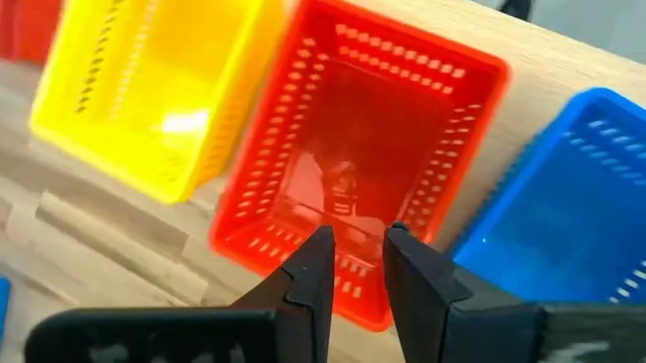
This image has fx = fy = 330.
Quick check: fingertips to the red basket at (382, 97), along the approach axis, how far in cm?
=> Something like 13.5 centimeters.
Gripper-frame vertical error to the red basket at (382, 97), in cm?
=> It's 3.2 centimeters up in the gripper's frame.
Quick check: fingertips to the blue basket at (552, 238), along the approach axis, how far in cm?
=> Something like 9.1 centimeters.
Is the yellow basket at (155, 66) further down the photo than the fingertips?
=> No.
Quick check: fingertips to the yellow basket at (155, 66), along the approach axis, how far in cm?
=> Something like 17.3 centimeters.
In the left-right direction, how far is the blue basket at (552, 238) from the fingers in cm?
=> Close to 13.6 centimeters right.
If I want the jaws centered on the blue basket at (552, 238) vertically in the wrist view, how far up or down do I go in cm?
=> Around 5.3 centimeters down, I think.
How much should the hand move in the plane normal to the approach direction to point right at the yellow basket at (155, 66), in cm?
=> Go 14.5 centimeters left and 5.2 centimeters up.
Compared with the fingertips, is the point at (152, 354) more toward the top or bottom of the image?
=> The point at (152, 354) is closer to the bottom edge than the fingertips.
